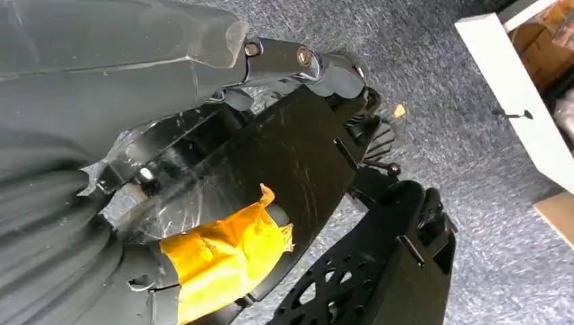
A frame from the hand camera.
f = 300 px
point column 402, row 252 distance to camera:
10.9 in
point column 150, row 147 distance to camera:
6.9 in
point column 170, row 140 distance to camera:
6.9 in
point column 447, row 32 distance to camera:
22.6 in
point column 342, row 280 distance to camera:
11.4 in
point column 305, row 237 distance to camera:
8.2 in
